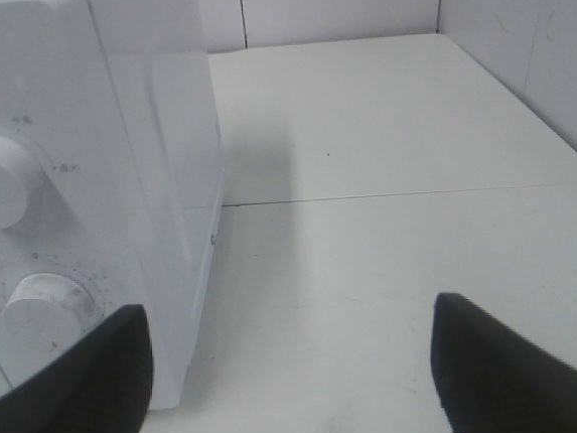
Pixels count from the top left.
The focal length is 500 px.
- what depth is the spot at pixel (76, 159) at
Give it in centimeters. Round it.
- 21 cm
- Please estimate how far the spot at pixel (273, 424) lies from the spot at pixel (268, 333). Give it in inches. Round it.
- 3 in
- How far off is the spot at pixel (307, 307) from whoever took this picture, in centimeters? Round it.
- 40 cm
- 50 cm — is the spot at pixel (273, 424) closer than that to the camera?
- yes
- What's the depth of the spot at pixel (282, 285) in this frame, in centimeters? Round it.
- 42 cm
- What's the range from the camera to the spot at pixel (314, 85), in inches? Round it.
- 31 in
